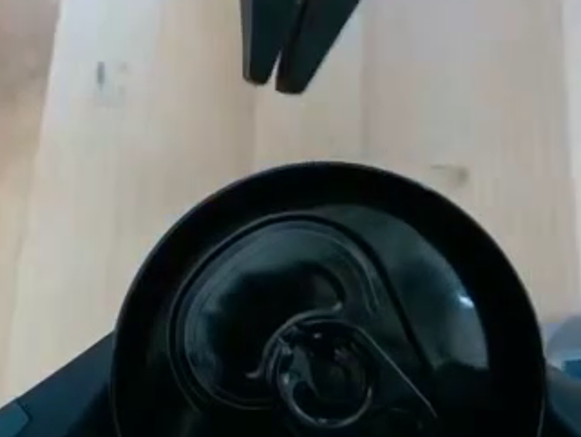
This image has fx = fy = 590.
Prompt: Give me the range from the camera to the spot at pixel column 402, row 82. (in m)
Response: 0.279 meters

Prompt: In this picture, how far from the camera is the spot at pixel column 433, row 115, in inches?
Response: 10.9 inches

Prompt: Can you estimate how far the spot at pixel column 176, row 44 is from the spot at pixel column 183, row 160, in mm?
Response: 57 millimeters

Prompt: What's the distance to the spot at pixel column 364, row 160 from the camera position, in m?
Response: 0.265 meters

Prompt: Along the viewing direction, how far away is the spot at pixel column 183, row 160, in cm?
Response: 25.3 centimeters

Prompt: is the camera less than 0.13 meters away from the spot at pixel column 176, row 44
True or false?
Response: false

